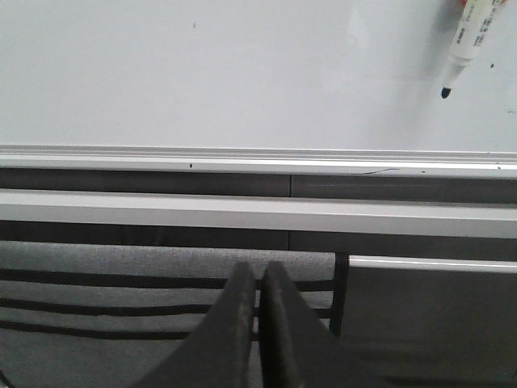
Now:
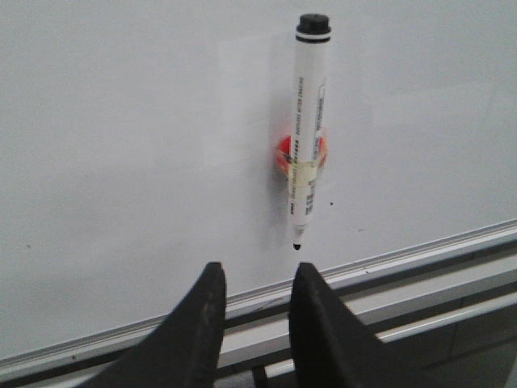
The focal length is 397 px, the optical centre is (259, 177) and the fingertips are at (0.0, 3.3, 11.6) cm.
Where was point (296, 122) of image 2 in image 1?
out of view
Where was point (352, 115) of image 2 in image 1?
out of view
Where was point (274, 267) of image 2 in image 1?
[404, 128]
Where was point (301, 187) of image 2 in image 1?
[481, 5]
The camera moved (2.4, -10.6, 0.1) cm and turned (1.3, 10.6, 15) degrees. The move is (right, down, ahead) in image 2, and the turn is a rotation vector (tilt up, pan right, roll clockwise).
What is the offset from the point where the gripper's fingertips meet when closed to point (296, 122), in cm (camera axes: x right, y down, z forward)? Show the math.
Same point in image 1: out of view, so can't triangulate
Estimated depth ~ 19.4 cm
Right of the camera = (x - centre x) * depth / focal length = (296 - 259) * 19.4 / 397 = 1.8 cm
Down from the camera = (y - centre y) * depth / focal length = (122 - 177) * 19.4 / 397 = -2.7 cm
Offset = (right, down, depth) - fingertips = (1.8, -2.7, 19.4) - (0.0, 3.3, 11.6) = (1.8, -6.0, 7.8) cm
Would the fingertips close on that exact spot? no
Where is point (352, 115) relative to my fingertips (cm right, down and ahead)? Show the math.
Same point in image 1: out of view, so can't triangulate
Estimated depth ~ 22.7 cm
Right of the camera = (x - centre x) * depth / focal length = (352 - 259) * 22.7 / 397 = 5.3 cm
Down from the camera = (y - centre y) * depth / focal length = (115 - 177) * 22.7 / 397 = -3.5 cm
Offset = (right, down, depth) - fingertips = (5.3, -3.5, 22.7) - (0.0, 3.3, 11.6) = (5.3, -6.8, 11.1) cm
Would the fingertips close on that exact spot? no
